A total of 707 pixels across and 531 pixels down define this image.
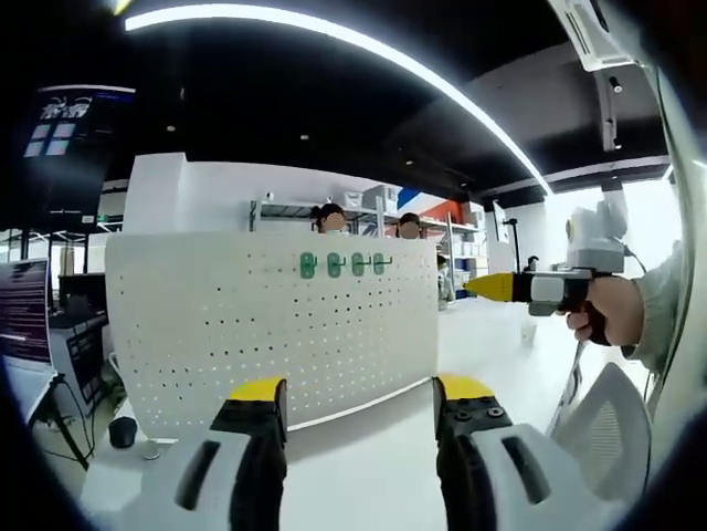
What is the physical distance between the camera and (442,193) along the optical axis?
4.384 meters

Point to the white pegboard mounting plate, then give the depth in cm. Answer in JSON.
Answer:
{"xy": [271, 332], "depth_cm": 35.9}

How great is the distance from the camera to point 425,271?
0.560m

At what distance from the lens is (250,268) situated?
34.5cm

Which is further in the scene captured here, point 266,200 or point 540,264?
point 540,264

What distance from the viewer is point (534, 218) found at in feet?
14.131

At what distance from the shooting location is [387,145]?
9.771 feet

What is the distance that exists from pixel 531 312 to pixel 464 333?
0.857 m

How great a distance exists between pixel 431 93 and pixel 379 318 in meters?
2.671

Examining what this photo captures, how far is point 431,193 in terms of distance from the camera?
4.378 meters

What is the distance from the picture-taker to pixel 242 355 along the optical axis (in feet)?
1.083

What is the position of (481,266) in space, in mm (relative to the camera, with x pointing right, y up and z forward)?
(2593, 93, 4445)

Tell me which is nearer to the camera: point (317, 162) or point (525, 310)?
point (525, 310)

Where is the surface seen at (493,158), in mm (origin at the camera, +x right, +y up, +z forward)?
(2408, 1982, 3309)

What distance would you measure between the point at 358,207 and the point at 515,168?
344.5cm

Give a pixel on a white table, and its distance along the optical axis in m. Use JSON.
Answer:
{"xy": [365, 465], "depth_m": 0.268}

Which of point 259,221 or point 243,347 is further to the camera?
point 259,221

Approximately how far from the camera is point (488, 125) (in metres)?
1.884

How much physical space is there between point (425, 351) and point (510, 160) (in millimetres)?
4411
